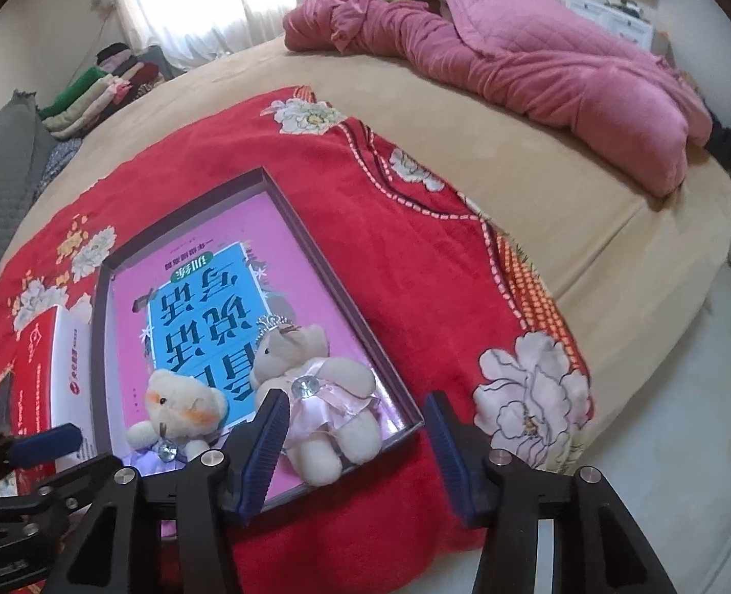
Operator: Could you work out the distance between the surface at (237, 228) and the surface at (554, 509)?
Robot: roughly 32.6 centimeters
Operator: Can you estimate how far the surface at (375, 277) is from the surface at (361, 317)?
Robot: roughly 5.1 centimeters
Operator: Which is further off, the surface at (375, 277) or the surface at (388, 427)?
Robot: the surface at (375, 277)
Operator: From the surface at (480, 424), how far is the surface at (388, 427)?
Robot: roughly 6.0 centimeters
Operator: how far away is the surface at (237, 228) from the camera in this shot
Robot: roughly 29.9 centimeters
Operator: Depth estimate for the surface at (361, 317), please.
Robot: roughly 19.1 centimeters
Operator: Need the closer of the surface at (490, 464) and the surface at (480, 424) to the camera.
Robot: the surface at (490, 464)
